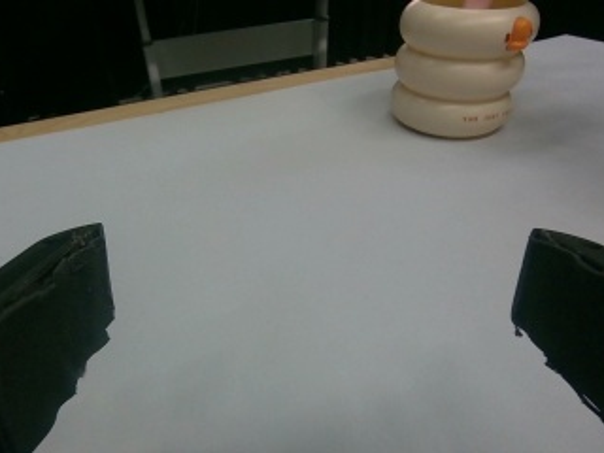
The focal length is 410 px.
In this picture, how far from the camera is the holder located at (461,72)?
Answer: 32.1 centimetres
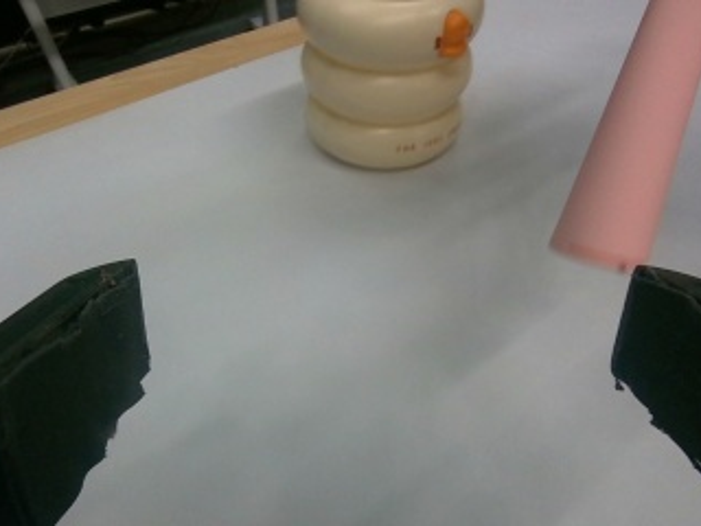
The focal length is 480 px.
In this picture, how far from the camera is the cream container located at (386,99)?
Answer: 26.0 centimetres
